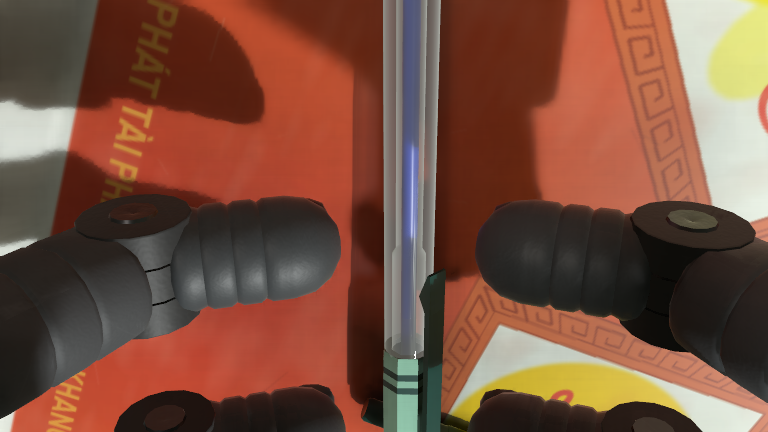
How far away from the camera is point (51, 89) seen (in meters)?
0.128

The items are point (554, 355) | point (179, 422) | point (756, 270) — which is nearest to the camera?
point (756, 270)

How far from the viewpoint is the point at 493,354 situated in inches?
6.00

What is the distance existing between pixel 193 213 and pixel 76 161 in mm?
45

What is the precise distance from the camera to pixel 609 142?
130 mm

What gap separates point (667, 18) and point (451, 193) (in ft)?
0.156

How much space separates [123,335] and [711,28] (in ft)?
0.340

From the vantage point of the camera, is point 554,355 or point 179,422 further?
point 554,355

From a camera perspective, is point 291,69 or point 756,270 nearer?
point 756,270

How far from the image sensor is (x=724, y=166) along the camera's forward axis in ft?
0.429

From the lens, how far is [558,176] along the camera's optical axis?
13.3 cm

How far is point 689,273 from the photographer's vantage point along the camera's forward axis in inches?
3.63

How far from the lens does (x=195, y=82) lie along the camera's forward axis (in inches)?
5.04

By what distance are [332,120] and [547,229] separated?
47mm

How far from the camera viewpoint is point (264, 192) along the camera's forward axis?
0.137 metres

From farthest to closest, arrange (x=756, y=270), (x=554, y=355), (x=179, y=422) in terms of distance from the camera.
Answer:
(x=554, y=355) → (x=179, y=422) → (x=756, y=270)

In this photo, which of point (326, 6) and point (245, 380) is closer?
point (326, 6)

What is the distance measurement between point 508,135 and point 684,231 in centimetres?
4.1

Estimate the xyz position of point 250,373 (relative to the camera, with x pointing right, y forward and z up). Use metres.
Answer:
(-0.029, 0.158, -0.034)

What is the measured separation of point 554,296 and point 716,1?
0.058m

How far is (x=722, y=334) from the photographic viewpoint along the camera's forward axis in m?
0.088

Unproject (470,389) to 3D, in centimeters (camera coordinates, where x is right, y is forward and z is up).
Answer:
(1.9, 15.7, -3.8)

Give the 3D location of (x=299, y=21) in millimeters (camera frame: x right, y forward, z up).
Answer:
(-14, 122, 33)
